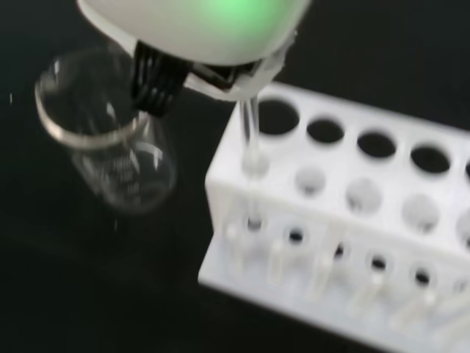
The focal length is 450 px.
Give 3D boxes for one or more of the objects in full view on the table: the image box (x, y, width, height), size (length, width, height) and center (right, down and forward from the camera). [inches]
1. clear glass beaker: [35, 46, 141, 167]; [2.7, 2.3, 3.9]; [-3.1, -0.9, 11.8] in

